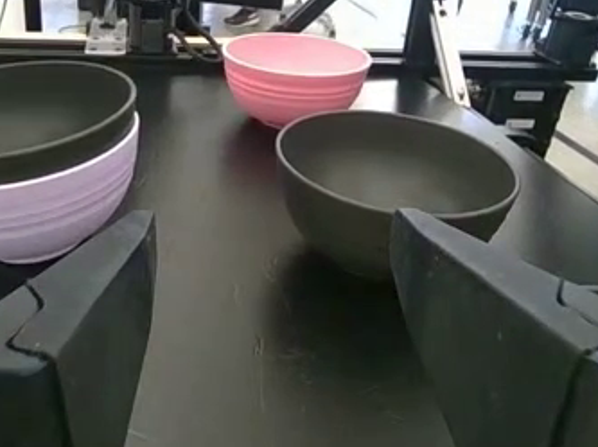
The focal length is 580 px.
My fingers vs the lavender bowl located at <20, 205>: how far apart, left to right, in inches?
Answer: left by 4.7
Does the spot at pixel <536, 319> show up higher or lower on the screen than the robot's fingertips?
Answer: lower
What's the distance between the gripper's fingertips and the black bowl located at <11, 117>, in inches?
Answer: 13.7
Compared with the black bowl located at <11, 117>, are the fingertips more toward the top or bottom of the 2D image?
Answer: bottom
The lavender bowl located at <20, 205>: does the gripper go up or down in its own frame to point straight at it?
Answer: down
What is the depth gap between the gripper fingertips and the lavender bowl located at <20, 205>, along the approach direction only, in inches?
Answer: 7.1
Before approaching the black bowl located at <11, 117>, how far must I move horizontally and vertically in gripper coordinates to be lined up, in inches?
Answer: left by 6.4, then down by 2.9
